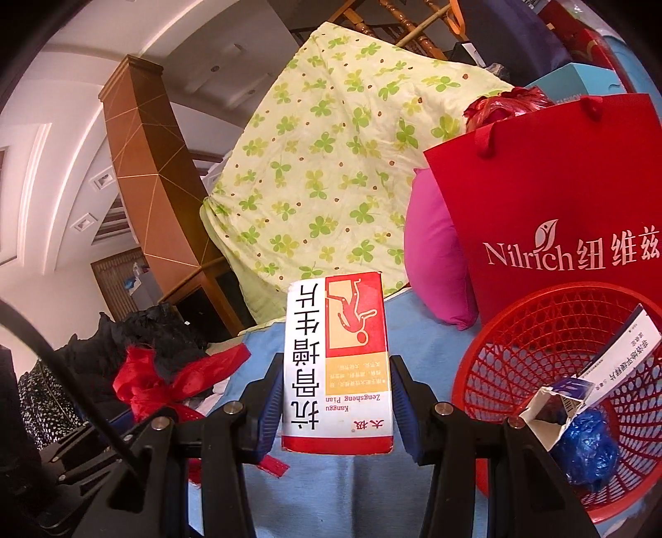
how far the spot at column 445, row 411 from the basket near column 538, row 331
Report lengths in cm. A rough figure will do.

24 cm

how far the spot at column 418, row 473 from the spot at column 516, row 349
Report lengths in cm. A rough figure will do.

19 cm

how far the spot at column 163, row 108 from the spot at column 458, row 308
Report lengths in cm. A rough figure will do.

201 cm

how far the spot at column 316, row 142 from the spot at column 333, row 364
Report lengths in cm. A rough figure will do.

116 cm

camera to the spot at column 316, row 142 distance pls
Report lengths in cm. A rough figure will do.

102 cm

